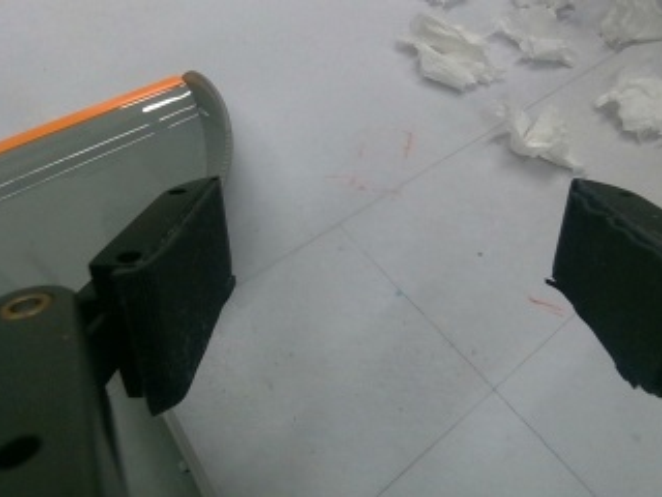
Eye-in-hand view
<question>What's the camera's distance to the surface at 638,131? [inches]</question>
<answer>8.7 in</answer>
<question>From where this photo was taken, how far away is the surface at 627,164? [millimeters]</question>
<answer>209 mm</answer>
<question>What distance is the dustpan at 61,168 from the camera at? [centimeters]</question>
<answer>22.6 cm</answer>
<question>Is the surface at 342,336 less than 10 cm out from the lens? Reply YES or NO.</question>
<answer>NO</answer>
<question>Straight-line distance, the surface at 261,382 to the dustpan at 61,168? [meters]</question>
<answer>0.150 m</answer>
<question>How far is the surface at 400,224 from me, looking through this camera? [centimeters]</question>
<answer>19.8 cm</answer>
